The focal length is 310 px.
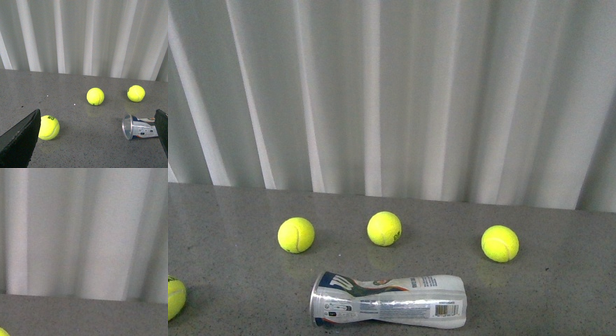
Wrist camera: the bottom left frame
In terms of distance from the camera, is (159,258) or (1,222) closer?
(1,222)

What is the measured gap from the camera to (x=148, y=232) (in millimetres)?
645

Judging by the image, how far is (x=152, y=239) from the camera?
66.4 centimetres

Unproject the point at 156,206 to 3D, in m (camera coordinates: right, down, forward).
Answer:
(0.131, -0.082, 0.628)

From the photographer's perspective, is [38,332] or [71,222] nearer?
[38,332]

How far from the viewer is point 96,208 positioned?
1.971 feet

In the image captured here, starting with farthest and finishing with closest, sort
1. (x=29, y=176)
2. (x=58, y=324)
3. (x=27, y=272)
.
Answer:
(x=27, y=272) > (x=58, y=324) > (x=29, y=176)

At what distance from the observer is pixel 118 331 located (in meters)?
0.583

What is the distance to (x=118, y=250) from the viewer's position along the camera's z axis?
62.8cm

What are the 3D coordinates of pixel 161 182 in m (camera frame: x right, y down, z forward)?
(0.132, -0.120, 0.605)

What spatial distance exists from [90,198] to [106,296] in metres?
0.214

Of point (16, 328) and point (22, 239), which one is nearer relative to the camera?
point (16, 328)

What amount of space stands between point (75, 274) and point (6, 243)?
0.540 ft

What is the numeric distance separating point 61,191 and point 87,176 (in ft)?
0.168

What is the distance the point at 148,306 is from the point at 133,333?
0.109 m

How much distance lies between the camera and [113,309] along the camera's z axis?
65.1 centimetres

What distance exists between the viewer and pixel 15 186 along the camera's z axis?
0.546 m

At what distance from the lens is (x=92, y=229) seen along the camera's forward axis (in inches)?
24.42

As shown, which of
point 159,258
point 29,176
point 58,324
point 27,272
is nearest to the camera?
point 29,176

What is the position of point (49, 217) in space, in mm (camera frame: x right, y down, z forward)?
(-66, -64, 592)

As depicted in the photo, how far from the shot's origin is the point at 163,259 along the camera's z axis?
0.682 m

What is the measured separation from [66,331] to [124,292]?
17.2 centimetres

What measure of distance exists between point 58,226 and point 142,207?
0.152 meters
